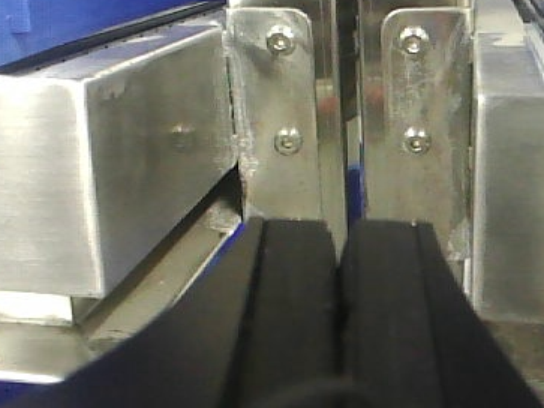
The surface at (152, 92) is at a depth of 27.0 cm.
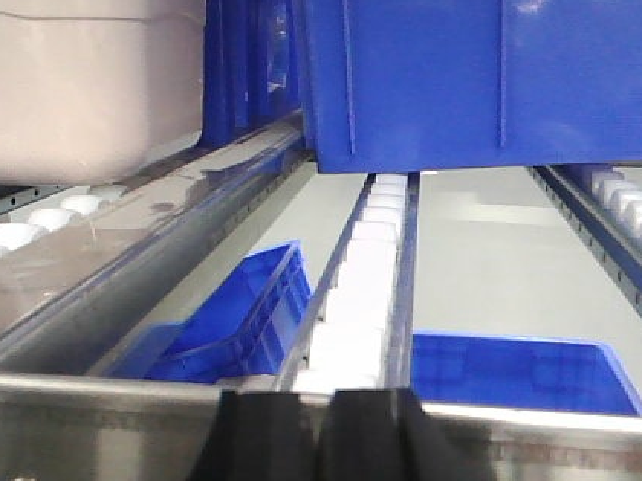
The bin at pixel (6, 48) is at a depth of 41.0 cm.
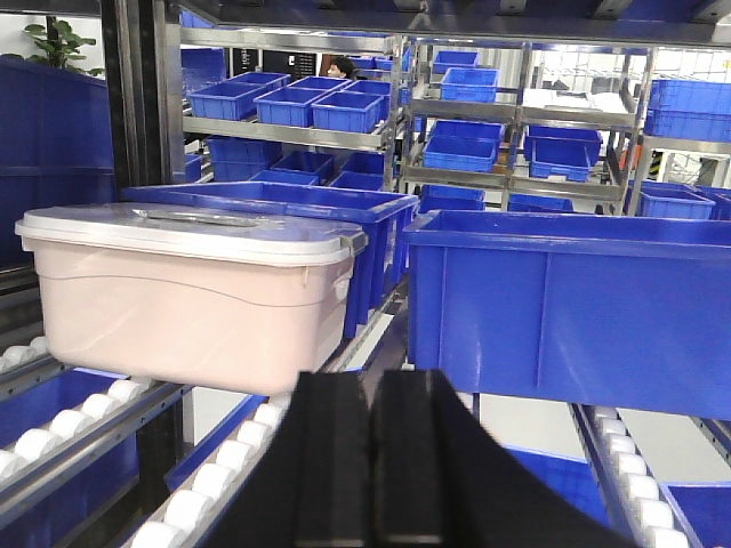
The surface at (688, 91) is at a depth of 251.0 cm.
